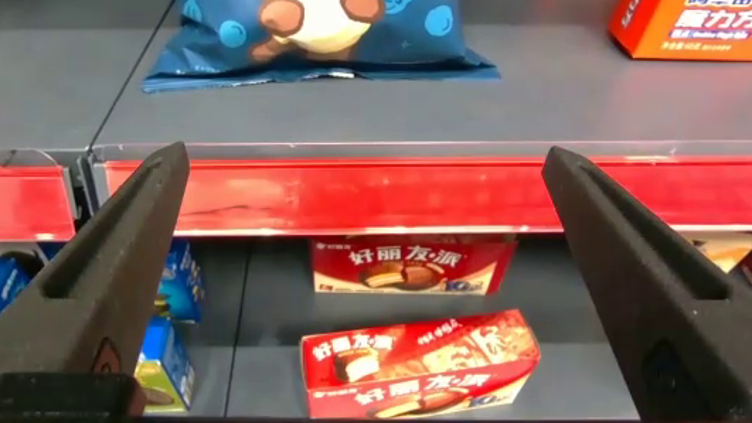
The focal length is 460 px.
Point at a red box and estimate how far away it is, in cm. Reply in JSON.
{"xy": [424, 352], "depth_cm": 48.0}
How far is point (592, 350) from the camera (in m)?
0.60
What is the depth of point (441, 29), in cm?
27.9
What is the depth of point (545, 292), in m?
0.65
